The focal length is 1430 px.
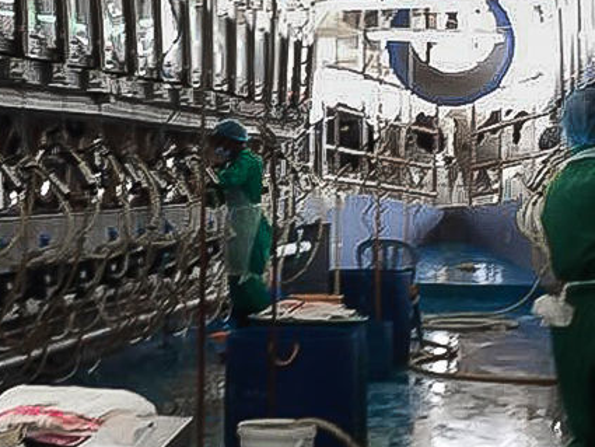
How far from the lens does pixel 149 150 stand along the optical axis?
9.72 metres

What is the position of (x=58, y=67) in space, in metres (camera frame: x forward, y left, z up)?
(7.04, 1.18, 0.76)

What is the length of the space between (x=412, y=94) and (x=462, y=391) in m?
9.01

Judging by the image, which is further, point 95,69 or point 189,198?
point 189,198

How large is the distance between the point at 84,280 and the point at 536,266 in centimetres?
425

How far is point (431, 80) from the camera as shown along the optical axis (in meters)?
15.8

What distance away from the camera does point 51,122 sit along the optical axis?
26.1 ft

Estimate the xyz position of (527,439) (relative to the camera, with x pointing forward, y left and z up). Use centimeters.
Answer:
(644, -104, -98)

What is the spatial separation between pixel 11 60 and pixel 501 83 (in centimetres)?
986

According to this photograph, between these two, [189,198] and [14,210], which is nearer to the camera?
[14,210]

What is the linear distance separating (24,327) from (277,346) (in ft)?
7.16

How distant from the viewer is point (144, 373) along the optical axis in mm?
8495

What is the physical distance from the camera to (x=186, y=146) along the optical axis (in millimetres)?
9803

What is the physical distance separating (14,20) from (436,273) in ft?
26.3

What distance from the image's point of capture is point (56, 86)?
23.6 feet

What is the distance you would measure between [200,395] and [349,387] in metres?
1.88

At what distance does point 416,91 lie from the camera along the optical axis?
51.6 feet

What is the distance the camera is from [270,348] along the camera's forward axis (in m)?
5.15

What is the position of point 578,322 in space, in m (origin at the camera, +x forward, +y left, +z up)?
(4.00, -0.79, -0.28)

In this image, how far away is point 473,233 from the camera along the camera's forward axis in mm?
17118
